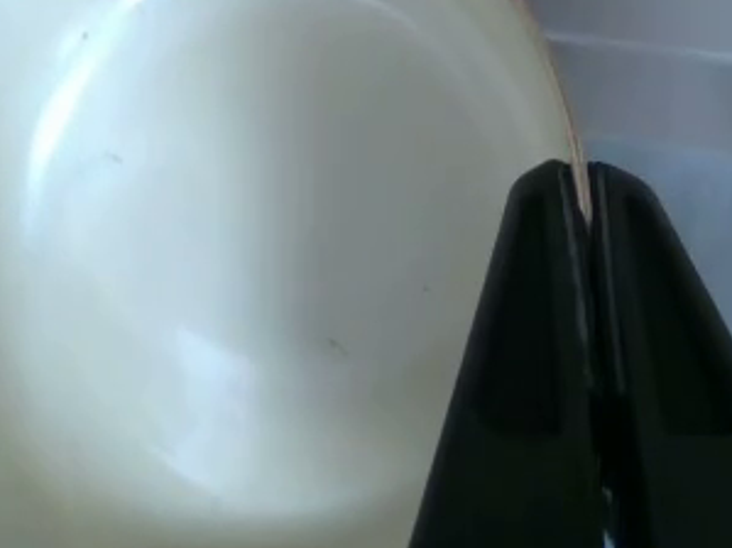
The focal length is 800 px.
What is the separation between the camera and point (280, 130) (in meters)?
0.168

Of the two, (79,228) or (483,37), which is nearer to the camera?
(483,37)

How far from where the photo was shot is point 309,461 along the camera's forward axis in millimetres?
170

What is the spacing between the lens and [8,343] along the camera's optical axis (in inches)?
7.12

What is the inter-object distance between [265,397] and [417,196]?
0.174 feet

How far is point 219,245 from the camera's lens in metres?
0.176

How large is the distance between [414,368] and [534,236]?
0.062 metres

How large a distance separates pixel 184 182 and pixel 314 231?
30mm

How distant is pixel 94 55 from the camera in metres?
0.174

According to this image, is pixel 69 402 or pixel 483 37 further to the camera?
pixel 69 402

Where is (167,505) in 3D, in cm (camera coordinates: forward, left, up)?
(17.5, 3.8, -4.6)

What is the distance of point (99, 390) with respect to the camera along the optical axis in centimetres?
18.2

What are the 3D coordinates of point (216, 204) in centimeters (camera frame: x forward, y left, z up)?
(17.5, 3.0, 1.5)

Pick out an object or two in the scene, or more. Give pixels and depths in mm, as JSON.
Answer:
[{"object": "cream plate", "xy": [209, 214], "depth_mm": 176}]

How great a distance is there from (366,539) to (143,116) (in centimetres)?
9.7

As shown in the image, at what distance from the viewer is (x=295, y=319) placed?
0.562ft

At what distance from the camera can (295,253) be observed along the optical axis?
170 mm
